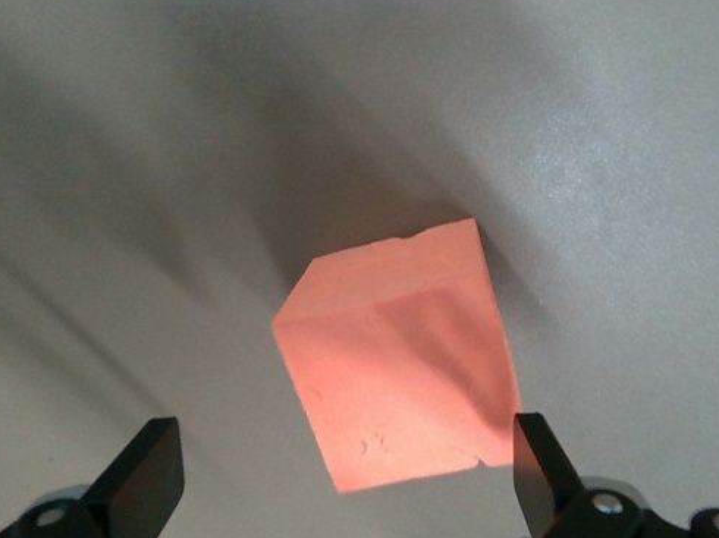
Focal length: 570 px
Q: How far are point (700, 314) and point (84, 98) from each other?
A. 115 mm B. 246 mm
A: B. 246 mm
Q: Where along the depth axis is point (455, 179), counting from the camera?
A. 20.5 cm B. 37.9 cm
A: A. 20.5 cm
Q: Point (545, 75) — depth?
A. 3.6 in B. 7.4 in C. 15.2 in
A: B. 7.4 in
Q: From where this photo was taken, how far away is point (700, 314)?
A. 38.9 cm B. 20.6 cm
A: B. 20.6 cm
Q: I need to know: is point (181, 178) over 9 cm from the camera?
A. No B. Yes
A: B. Yes
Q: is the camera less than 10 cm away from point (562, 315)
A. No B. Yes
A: A. No
